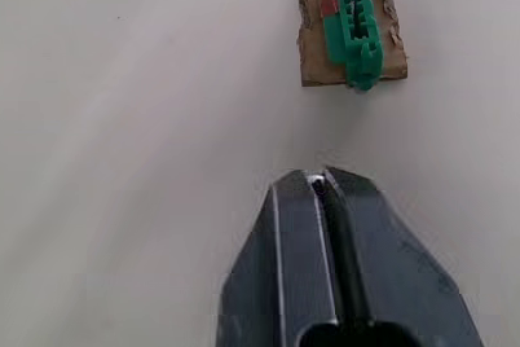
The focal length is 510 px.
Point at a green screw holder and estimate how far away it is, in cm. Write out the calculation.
Position in the image: (351, 30)
Endpoints: (322, 13), (371, 3)
Size in pixels = √((371 − 322)² + (13 − 3)²) = 50 px
Physical size ≈ 1.3 cm
Distance = focal length × physical size ÷ size in pixels = 510 × 1.3 ÷ 50 = 13.3 cm
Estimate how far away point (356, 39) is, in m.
0.12
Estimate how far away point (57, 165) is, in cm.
12.4
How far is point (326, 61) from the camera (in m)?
0.13
